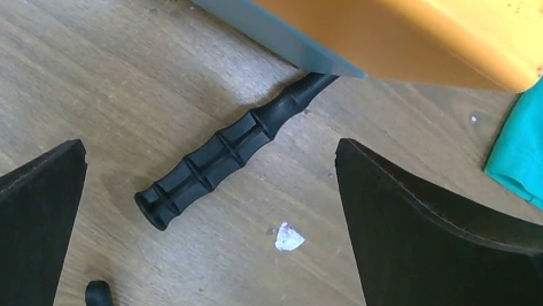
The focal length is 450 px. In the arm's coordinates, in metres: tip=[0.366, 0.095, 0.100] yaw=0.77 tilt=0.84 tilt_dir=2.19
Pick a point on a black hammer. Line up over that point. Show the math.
Black hammer: pixel (218, 155)
Where the gripper would land: (189, 122)
Error right in the picture ~ 0.014 m
Error up in the picture ~ -0.016 m
Picture right, in the arm's axes = (cos(yaw), sin(yaw)) = (cos(0.77), sin(0.77)) = (0.718, 0.696)
Picture up, in the arm's axes = (-sin(yaw), cos(yaw)) = (-0.696, 0.718)
Move = error right * picture right + error up * picture up = 0.014 * (0.718, 0.696) + (-0.016) * (-0.696, 0.718) = (0.021, -0.002) m
Goal = tip + move = (0.366, 0.095) + (0.021, -0.002) = (0.387, 0.093) m
Length of the move = sqrt(0.021**2 + (-0.002)**2) = 0.021 m
Lined up to begin with (within 0.02 m)? 0.021 >= 0.02, so no
